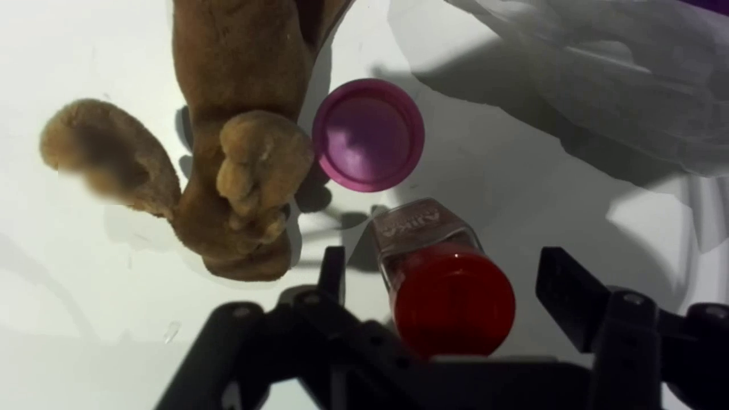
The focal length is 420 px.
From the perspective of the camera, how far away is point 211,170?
0.584ft

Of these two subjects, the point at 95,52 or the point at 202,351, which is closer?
the point at 202,351

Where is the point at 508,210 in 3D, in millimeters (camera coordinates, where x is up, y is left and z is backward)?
(-2, -86, -253)

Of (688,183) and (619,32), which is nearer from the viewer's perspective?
(619,32)

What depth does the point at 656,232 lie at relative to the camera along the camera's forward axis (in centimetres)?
25.8

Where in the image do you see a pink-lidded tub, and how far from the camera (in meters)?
(369, 134), 0.189 meters

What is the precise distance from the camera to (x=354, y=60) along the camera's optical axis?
233 mm

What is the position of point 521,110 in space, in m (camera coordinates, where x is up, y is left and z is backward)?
(0.057, -0.090, -0.243)

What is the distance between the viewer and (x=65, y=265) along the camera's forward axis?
0.238 metres

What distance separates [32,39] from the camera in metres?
0.223

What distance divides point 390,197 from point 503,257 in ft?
0.260

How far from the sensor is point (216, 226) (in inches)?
6.99

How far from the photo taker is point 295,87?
0.601 ft

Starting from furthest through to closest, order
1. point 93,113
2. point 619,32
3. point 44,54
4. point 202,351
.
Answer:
point 44,54, point 619,32, point 93,113, point 202,351

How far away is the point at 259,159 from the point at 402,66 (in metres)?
0.120

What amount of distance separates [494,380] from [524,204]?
7.12 inches

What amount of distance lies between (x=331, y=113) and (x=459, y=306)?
99mm

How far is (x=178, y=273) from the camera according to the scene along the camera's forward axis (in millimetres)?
239
